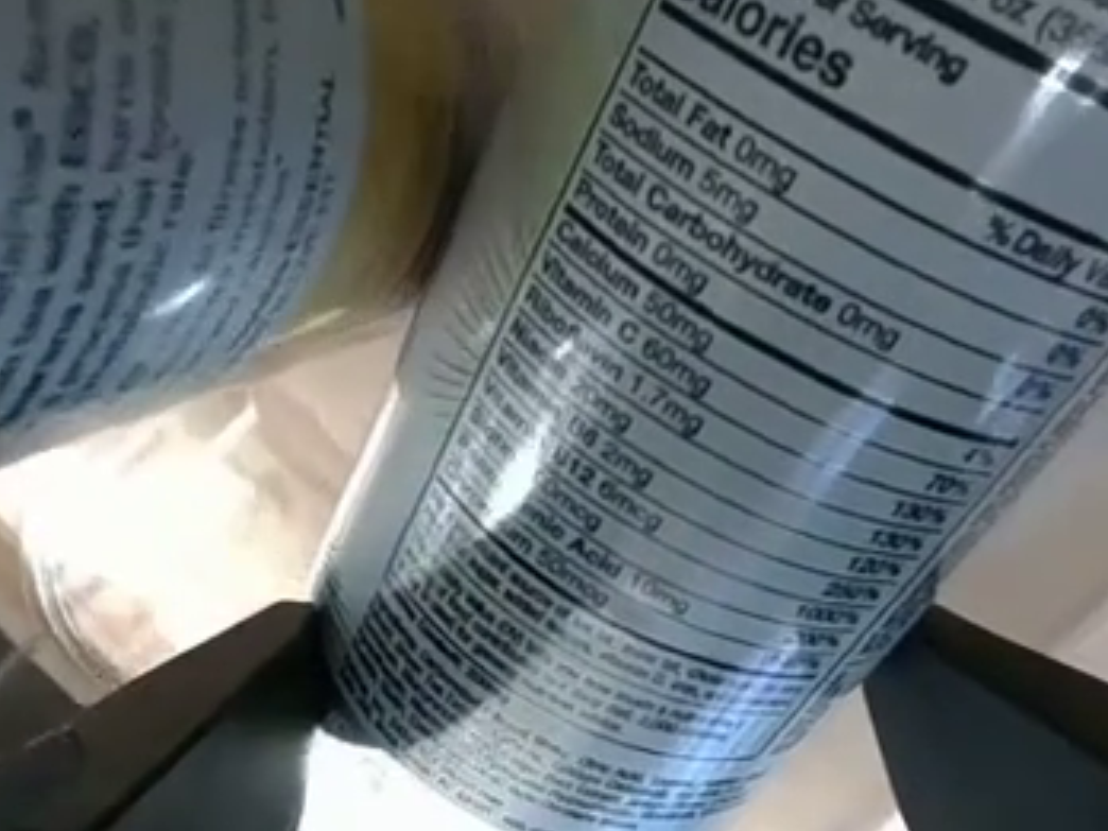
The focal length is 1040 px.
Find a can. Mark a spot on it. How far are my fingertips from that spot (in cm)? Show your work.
Where the fingertips would meet: at (612, 652), depth ~ 11.0 cm
Can: at (924, 122), depth ~ 6.5 cm
Forward = object depth - fingertip depth = 6.5 - 11.0 = -4.5 cm
Right of the fingertips ~ 1.6 cm
Down from the fingertips ~ -4.1 cm
Total distance = sqrt(forward**2 + right**2 + down**2) = sqrt((-4.5)**2 + 1.6**2 + (-4.1)**2) = 6.3 cm
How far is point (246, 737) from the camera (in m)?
0.082
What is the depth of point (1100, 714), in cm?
7.7
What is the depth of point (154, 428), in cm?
15.8
